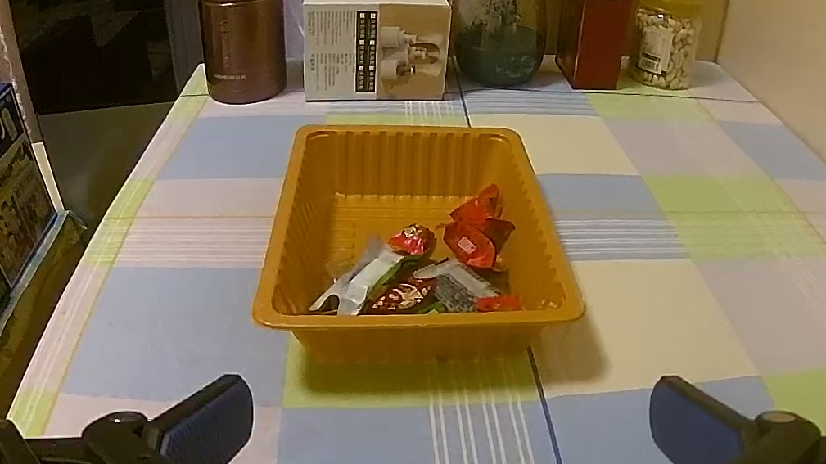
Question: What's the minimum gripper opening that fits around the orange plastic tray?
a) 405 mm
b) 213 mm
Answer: b

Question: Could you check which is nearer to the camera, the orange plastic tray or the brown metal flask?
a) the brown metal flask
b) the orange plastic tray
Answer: b

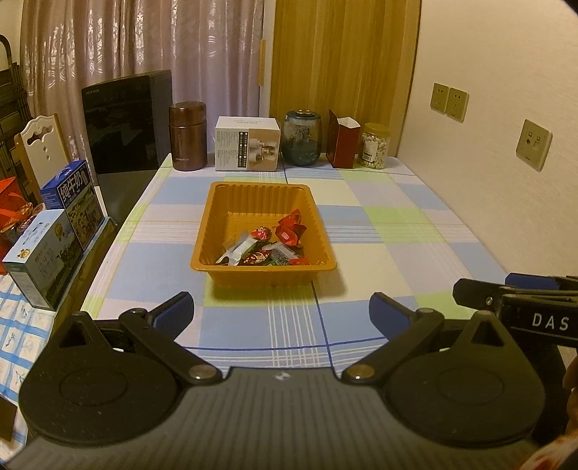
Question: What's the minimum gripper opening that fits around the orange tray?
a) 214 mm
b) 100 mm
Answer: a

